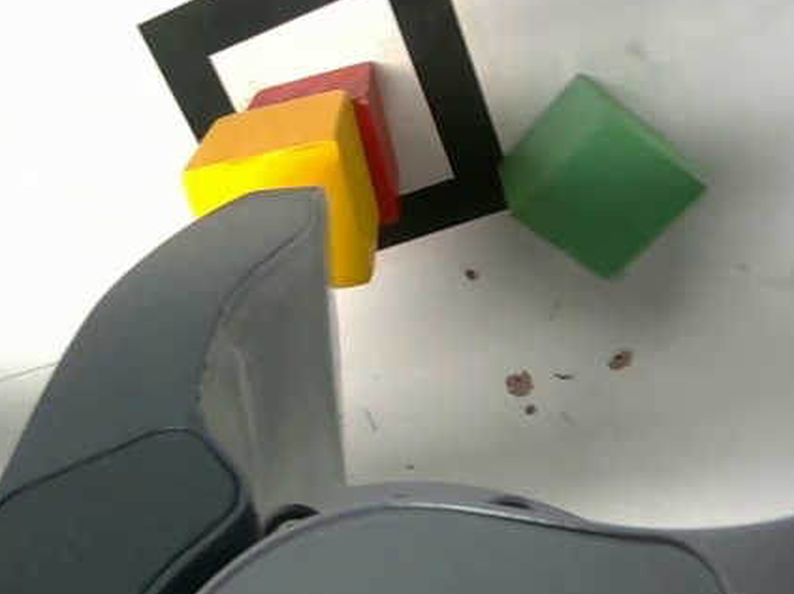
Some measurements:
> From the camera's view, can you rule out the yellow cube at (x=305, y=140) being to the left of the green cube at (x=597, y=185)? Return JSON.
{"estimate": "no"}
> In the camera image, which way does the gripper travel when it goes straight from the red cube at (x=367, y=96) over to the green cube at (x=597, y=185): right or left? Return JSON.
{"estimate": "right"}
